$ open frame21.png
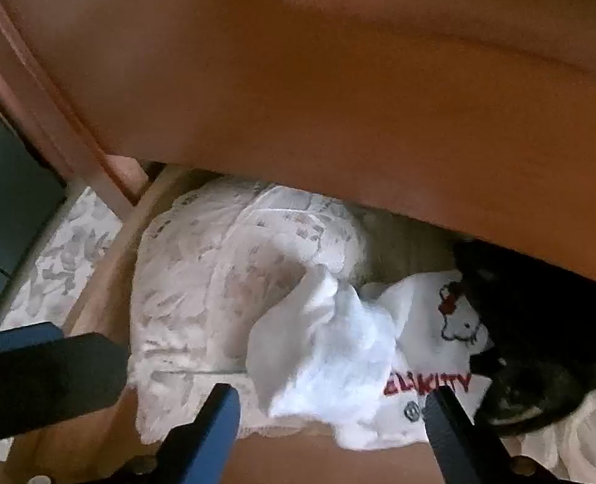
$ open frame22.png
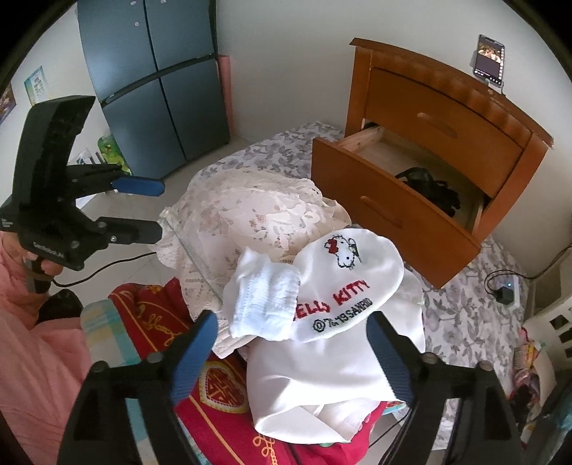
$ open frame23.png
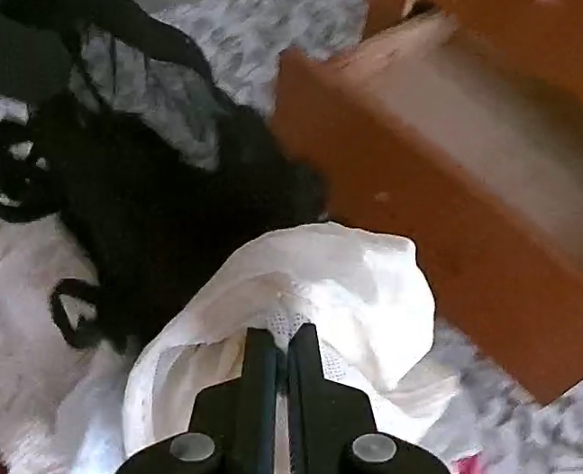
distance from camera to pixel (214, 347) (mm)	137
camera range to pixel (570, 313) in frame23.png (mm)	381
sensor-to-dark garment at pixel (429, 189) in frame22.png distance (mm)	393
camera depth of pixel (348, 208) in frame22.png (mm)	464
